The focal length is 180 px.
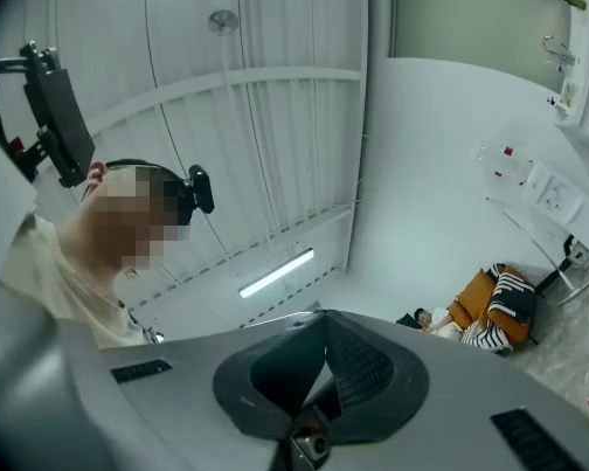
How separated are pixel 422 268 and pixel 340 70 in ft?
8.953

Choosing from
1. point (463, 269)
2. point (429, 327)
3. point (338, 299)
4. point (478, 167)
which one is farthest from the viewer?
point (338, 299)

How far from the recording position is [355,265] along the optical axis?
3.788 meters

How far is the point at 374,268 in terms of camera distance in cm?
320.0

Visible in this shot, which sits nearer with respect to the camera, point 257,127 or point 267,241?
point 257,127

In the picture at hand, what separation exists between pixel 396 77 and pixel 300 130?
3.997 feet

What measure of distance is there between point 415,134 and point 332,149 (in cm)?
104.8

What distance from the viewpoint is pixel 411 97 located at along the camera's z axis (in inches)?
49.26

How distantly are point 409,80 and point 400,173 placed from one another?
1081 mm

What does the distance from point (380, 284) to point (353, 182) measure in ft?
7.111

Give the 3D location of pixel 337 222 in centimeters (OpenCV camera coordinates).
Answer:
(77.2, -23.2, 313.4)

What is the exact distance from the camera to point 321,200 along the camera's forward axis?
2.616 m

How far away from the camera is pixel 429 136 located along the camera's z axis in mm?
1305

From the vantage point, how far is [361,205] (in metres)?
2.766

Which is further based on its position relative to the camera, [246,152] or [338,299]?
[338,299]

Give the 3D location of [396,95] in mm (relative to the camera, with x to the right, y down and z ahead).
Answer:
(1053, -1534, 1378)

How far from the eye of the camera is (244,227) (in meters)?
2.180

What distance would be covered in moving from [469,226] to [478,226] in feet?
0.343

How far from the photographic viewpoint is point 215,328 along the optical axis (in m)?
3.113

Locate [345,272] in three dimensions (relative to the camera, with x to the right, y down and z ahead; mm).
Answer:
(1225, 932, 4155)

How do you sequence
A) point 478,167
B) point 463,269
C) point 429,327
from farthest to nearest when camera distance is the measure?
1. point 429,327
2. point 463,269
3. point 478,167

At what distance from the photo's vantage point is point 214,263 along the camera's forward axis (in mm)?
2246
